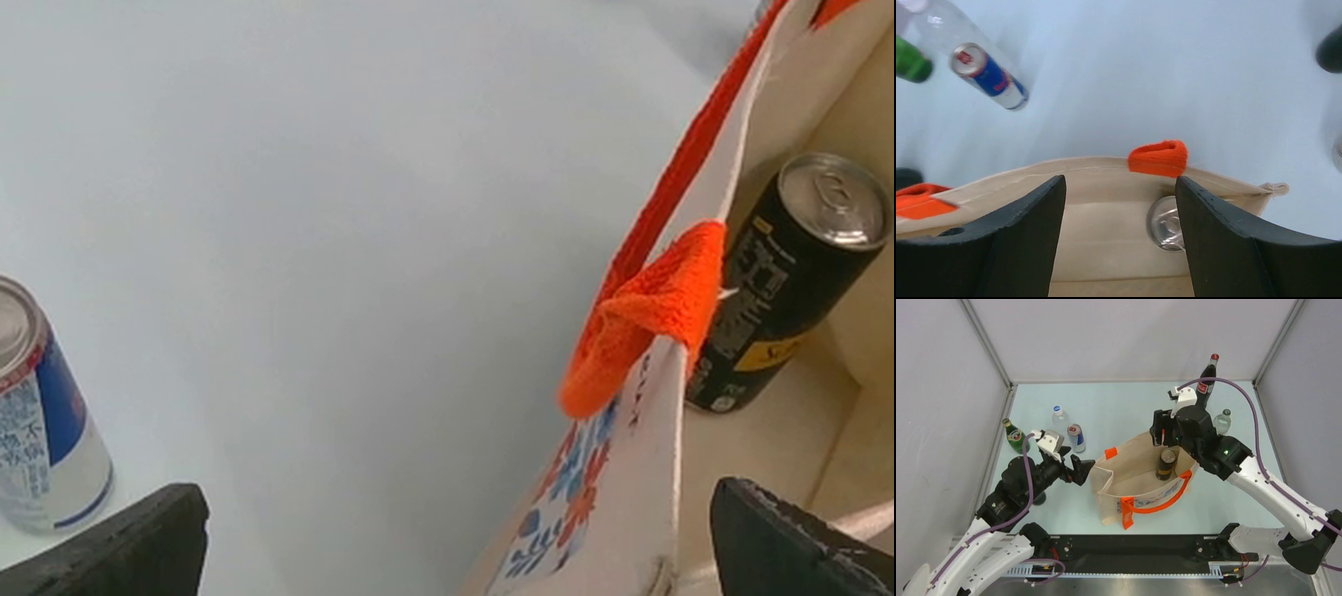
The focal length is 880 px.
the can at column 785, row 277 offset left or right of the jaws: 14.5cm to the right.
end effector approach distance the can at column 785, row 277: 20.8cm.
